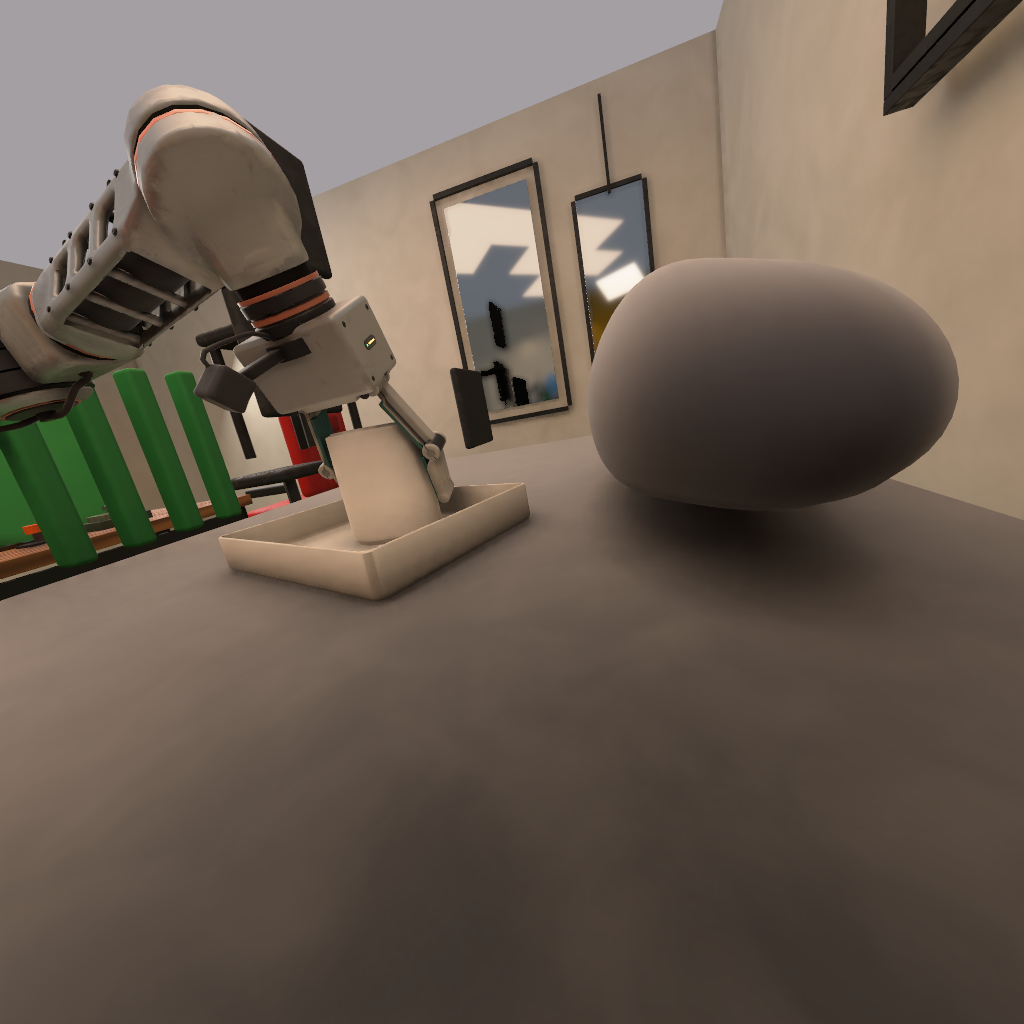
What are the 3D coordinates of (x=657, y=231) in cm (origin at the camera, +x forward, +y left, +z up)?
(268.3, -98.4, 189.7)

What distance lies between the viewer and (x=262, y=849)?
0.11 meters

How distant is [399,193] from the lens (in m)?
3.01

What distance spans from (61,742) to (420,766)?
0.563 ft

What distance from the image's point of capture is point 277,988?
7.8cm

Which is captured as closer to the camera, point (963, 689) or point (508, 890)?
point (508, 890)

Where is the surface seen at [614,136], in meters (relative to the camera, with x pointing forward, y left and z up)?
(2.598, -0.671, 2.459)

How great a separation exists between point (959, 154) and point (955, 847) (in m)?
1.50

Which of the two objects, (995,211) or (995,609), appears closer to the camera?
(995,609)

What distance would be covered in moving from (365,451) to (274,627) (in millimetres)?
164

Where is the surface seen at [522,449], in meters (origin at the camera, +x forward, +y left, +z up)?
(1.098, -0.029, 0.173)

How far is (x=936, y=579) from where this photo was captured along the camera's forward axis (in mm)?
167

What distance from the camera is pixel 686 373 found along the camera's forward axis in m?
0.14

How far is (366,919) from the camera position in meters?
0.09

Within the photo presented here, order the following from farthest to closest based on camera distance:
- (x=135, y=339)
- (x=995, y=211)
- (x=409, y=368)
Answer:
(x=409, y=368)
(x=995, y=211)
(x=135, y=339)

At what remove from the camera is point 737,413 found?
5.12 inches

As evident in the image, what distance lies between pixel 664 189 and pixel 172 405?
4.87 metres

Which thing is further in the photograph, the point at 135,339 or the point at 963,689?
the point at 135,339

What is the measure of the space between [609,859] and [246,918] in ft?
0.28

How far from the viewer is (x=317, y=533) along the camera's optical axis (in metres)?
0.47

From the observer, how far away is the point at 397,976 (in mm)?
76

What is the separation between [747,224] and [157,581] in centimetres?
295.9

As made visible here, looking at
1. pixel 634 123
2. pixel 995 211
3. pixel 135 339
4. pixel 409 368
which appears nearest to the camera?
pixel 135 339
